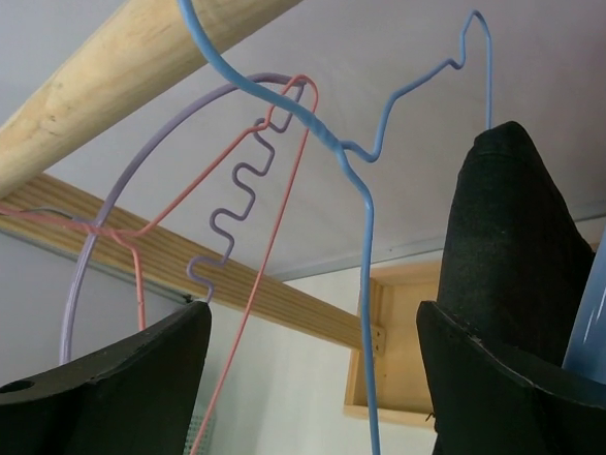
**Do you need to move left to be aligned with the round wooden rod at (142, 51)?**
yes

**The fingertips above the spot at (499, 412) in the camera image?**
yes

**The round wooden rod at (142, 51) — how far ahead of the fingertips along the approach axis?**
~5 cm

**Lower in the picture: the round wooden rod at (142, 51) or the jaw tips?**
the jaw tips

